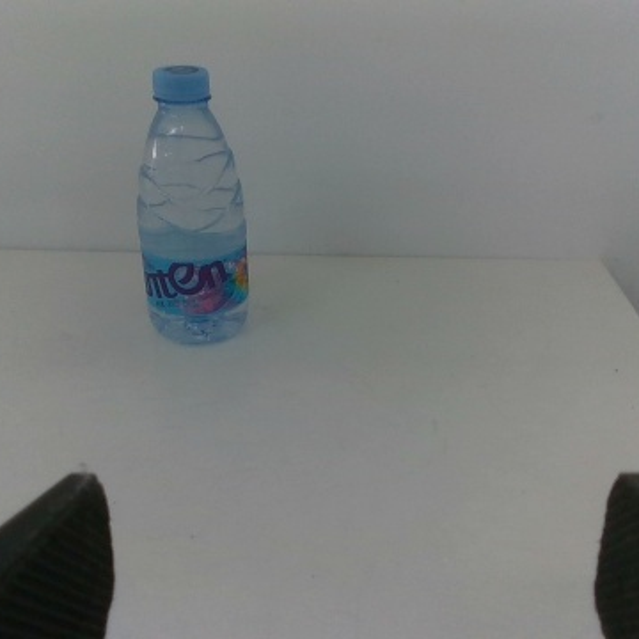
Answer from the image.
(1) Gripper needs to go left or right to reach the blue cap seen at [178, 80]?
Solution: The blue cap seen at [178, 80] is positioned to the gripper's left.
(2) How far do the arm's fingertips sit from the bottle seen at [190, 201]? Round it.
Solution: The gap between the jaw tips and the bottle seen at [190, 201] is about 38 centimeters.
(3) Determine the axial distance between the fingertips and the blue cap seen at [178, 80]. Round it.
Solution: Moving straight along its axis, the tool tip reaches the level of the blue cap seen at [178, 80] after 38 centimeters.
